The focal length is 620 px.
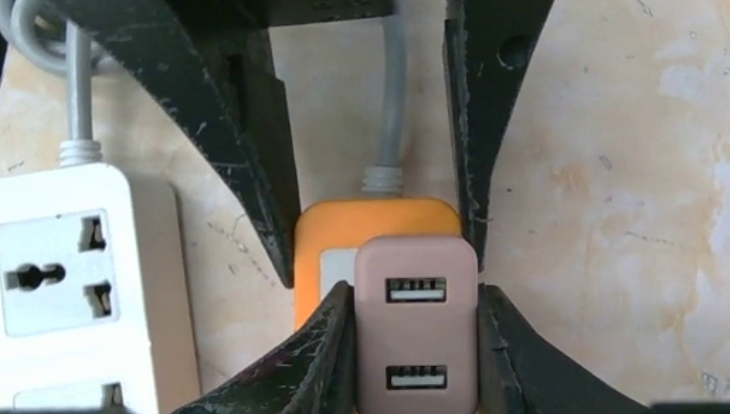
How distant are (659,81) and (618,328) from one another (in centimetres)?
9.1

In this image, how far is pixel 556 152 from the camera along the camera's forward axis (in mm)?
214

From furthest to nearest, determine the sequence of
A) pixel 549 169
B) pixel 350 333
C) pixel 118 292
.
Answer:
pixel 549 169
pixel 118 292
pixel 350 333

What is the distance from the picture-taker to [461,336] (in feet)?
0.40

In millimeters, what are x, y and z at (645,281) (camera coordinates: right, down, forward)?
(99, 26, 206)

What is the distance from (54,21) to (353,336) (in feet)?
0.56

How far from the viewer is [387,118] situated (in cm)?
22.0

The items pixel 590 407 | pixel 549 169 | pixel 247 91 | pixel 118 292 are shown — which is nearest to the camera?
pixel 590 407

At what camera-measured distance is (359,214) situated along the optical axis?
175 millimetres

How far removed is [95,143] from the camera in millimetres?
213

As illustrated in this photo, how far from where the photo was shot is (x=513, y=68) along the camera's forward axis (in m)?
0.13

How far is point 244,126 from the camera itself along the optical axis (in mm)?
151

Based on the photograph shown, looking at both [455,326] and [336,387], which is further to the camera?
[455,326]

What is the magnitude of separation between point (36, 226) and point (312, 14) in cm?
10.3

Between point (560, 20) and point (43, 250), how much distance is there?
0.614ft

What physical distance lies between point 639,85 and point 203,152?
0.15 metres

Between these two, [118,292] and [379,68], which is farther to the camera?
[379,68]

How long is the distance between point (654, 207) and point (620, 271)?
1.03 inches

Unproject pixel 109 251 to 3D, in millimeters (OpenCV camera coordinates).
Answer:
(-74, 13, 191)

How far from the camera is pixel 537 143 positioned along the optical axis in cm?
21.5

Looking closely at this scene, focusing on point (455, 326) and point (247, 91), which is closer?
point (455, 326)

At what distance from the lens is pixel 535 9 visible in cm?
11.6

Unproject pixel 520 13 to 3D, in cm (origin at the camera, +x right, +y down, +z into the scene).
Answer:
(3.1, -3.8, 11.7)
